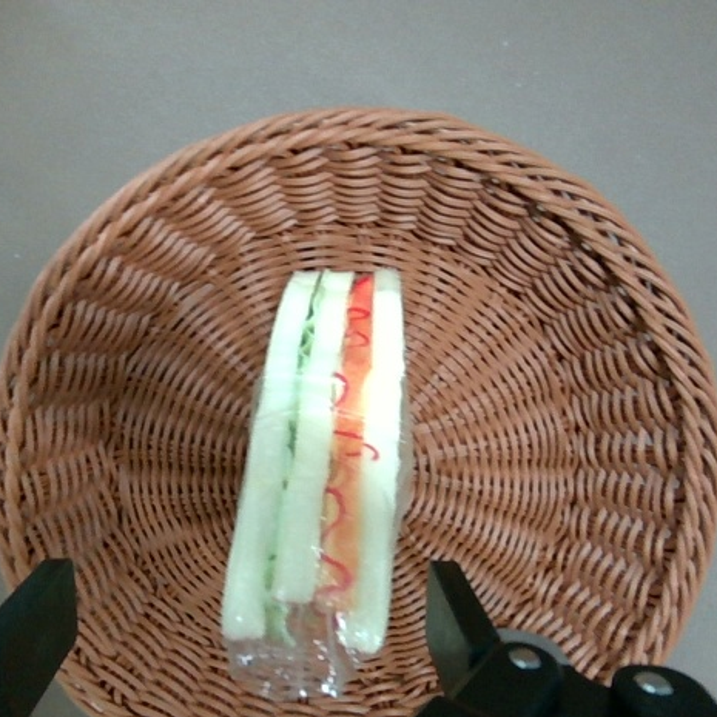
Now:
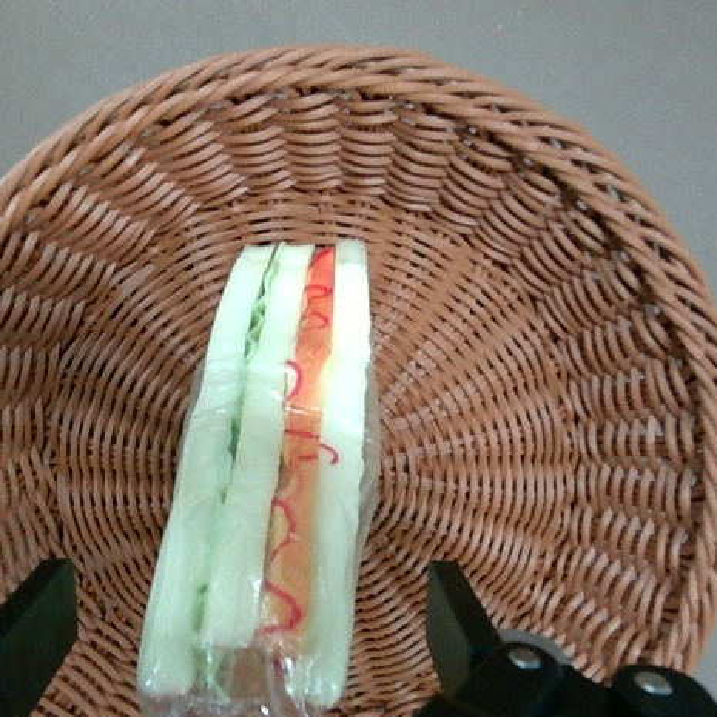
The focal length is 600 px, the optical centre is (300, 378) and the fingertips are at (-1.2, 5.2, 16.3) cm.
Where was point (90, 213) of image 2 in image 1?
[163, 241]
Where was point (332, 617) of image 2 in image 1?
[376, 582]
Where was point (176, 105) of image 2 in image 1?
[246, 155]
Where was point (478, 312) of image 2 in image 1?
[494, 333]
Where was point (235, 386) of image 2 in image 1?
[291, 393]
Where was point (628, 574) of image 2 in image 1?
[619, 565]
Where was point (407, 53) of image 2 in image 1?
[442, 116]
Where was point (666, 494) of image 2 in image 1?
[653, 495]
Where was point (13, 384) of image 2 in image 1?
[88, 385]
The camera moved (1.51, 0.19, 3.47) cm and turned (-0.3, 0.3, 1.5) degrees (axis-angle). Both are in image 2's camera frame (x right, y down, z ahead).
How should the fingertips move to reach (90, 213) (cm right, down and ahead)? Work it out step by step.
Match in image 1: (163, 241)
Lens distortion: small
Corrected for the turn = (163, 241) rotated by (0.3, -0.3, -1.5) degrees = (156, 241)
Disparity in x = 156 - 90 = 66 px
Pixels from centre = 156 - 300 = -144 px
Depth = (focal length * move right - pixels from centre * move ahead) / disparity = (600 * 1.51 - (-144) * 3.47) / 66 = (906 - (-499.68)) / 66 = 1405.68 / 66 = 21.3 cm
Right of the camera = (x - centre x) * depth / focal length = (90 - 300) * 21.3 / 600 = -7.5 cm
Down from the camera = (y - centre y) * depth / focal length = (213 - 378) * 21.3 / 600 = -5.9 cm
From the fingertips = (right, down, depth) - fingertips = (-7.5, -5.9, 21.3) - (-1.2, 5.2, 16.3) = (-6.3, -11.1, 5.0) cm
Between the fingers? no
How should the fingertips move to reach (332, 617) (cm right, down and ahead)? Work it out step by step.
Match in image 1: (376, 582)
Lens distortion: small
Corrected for the turn = (376, 582) rotated by (0.3, -0.3, -1.5) degrees = (378, 576)
Disparity in x = 378 - 332 = 46 px
Pixels from centre = 378 - 300 = 78 px
Depth = (focal length * move right - pixels from centre * move ahead) / disparity = (600 * 1.51 - 78 * 3.47) / 46 = (906 - 270.66) / 46 = 635.34 / 46 = 13.8 cm
Right of the camera = (x - centre x) * depth / focal length = (332 - 300) * 13.8 / 600 = 0.7 cm
Down from the camera = (y - centre y) * depth / focal length = (617 - 378) * 13.8 / 600 = 5.5 cm
From the fingertips = (right, down, depth) - fingertips = (0.7, 5.5, 13.8) - (-1.2, 5.2, 16.3) = (1.9, 0.3, -2.5) cm
Between the fingers? maybe
